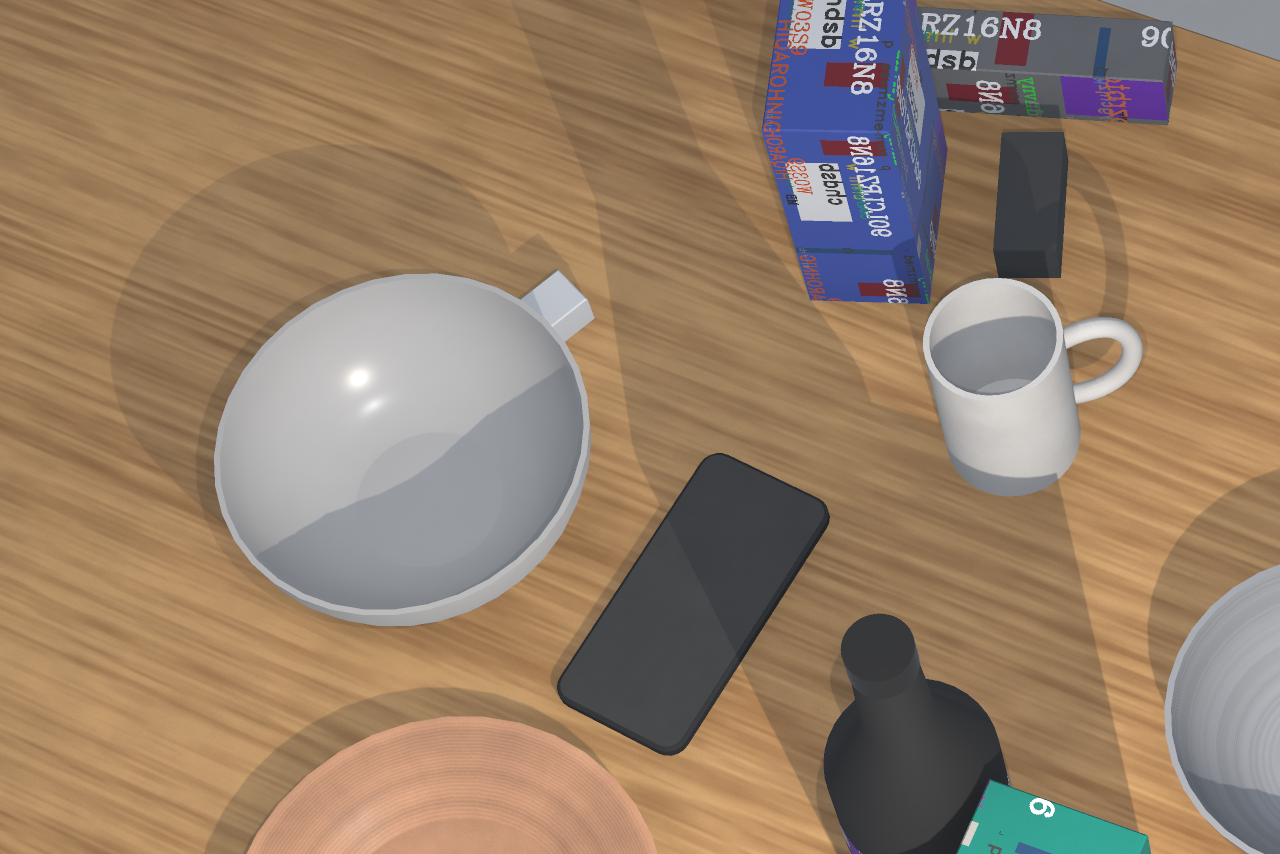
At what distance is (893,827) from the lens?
67.36 inches

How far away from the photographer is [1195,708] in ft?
6.18

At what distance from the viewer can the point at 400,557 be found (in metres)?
2.03

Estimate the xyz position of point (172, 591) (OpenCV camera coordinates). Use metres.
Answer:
(-0.236, 0.083, 2.049)

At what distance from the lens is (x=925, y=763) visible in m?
1.69

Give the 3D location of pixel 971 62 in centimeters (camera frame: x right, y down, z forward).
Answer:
(16.8, -18.5, 206.1)

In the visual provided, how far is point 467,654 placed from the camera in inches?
78.86

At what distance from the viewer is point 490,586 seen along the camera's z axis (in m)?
1.94

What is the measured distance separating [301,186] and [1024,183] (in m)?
0.39

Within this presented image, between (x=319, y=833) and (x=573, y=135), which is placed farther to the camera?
(x=573, y=135)

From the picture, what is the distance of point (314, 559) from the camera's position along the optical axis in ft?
6.64

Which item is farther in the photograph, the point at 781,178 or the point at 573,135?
the point at 573,135

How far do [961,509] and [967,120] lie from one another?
0.22 metres

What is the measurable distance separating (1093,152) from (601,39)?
0.899 ft

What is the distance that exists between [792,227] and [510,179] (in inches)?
7.73

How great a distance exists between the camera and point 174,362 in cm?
211.2

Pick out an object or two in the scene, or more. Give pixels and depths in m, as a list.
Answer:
- bowl (404,449): 2.059 m
- block (560,305): 2.062 m
